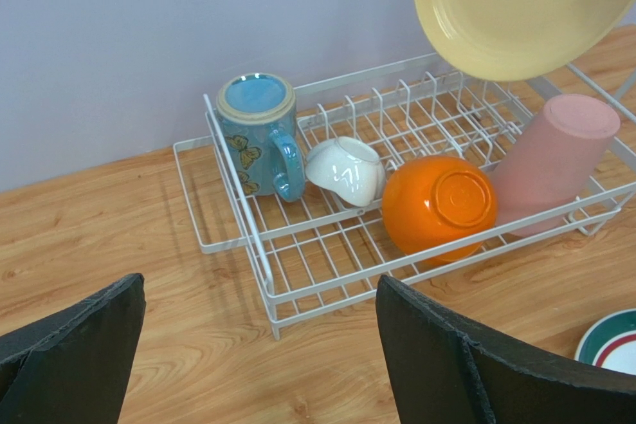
Query: Judging by the photo, is the orange bowl at <436, 205> more to the left or more to the right than the pink tumbler?
Result: Left
Query: What camera-frame translation would place the small white bowl at <345, 169> exactly where the orange bowl at <436, 205> is (left/right, up/down, forward/back)?
Result: Right by 7.6 centimetres, down by 4.2 centimetres, back by 5.2 centimetres
Query: State whether the blue mug lies to the right or left of the pink tumbler as seen in the image.
Result: Left
Query: In the image, should the blue mug move up or down to reach the orange bowl at <436, 205>?
Result: Down
Query: Would the robot find the orange bowl at <436, 205> narrow enough for its fingers, which open to 20 centimetres? (yes/no)
Result: Yes
